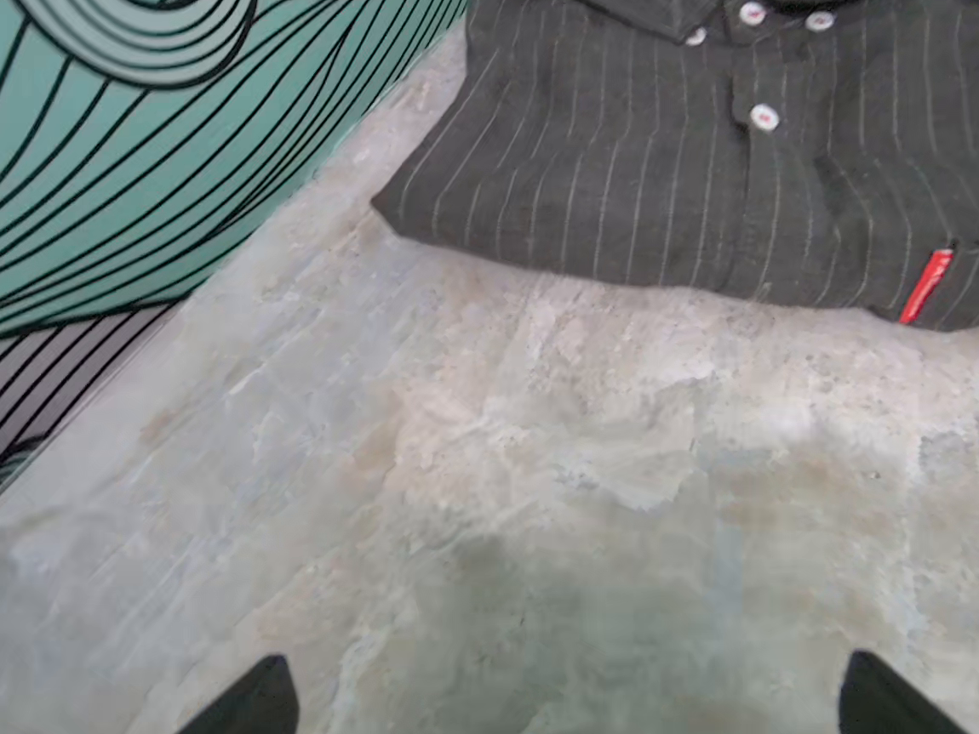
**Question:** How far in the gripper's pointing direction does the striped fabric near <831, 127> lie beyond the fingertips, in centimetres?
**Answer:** Looks like 18.2 centimetres.

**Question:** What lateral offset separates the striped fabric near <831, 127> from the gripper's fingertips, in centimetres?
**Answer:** About 11.0 centimetres right, I think.

